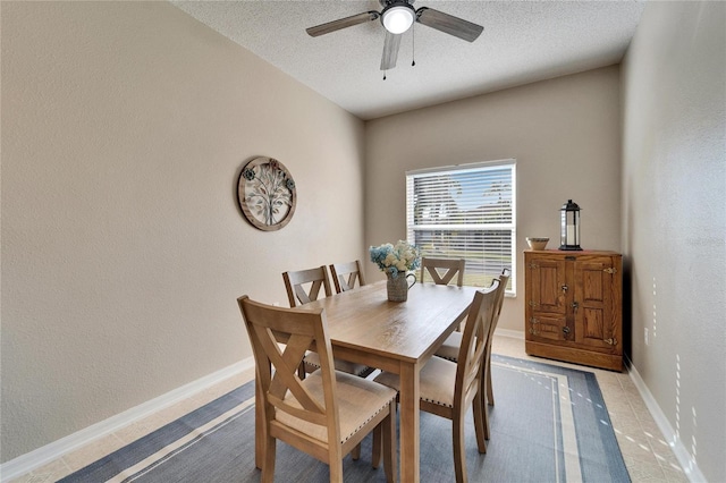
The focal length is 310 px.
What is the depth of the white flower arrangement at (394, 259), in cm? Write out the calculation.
Endpoints: (370, 261), (420, 254)
True size ≈ 32.9 cm
Size in pixels = √((420 − 370)² + (261 − 254)²) = 50 px
Depth = focal length × true size ÷ size in pixels = 310 × 32.9 ÷ 50 = 204.0 cm
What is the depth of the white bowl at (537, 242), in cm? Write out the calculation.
Endpoints: (525, 240), (549, 239)
True size ≈ 22.8 cm
Size in pixels = √((549 − 525)² + (240 − 239)²) = 24 px
Depth = focal length × true size ÷ size in pixels = 310 × 22.8 ÷ 24 = 294.5 cm
